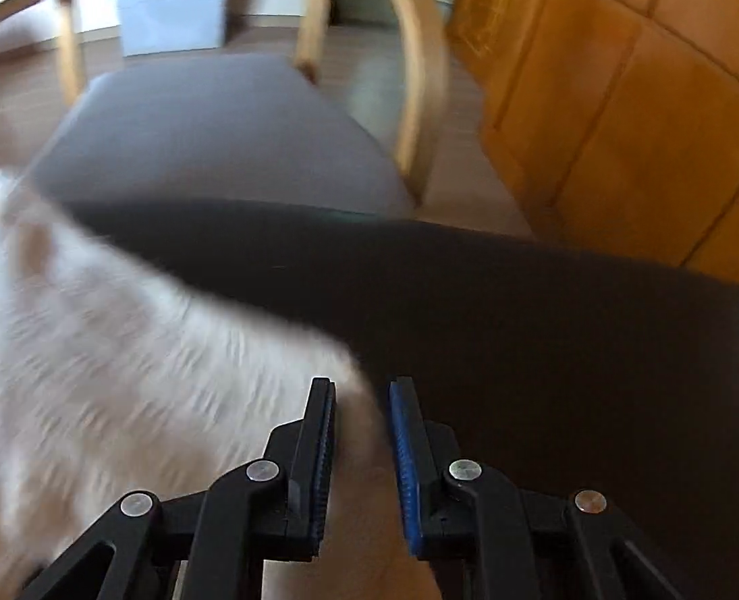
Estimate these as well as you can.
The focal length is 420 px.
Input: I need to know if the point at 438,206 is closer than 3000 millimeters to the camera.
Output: Yep
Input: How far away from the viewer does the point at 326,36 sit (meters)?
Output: That's 1.852 meters.
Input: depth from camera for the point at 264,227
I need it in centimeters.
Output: I'd say 23.1 centimeters.
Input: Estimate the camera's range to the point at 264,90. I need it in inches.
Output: Approximately 19.0 inches.
